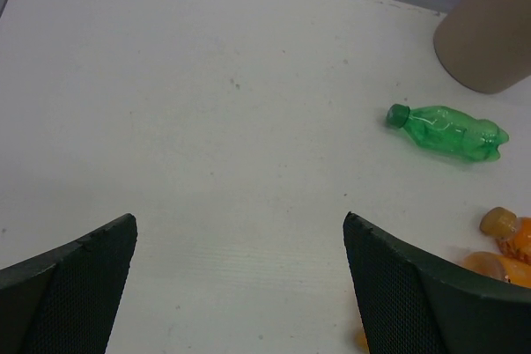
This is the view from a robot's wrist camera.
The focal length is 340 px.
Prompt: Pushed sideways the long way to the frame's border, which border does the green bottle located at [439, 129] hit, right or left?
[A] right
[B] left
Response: [B]

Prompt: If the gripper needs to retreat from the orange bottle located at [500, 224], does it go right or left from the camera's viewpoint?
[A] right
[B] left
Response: [B]

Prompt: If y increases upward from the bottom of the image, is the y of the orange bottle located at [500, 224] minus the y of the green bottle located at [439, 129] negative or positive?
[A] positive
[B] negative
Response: [B]

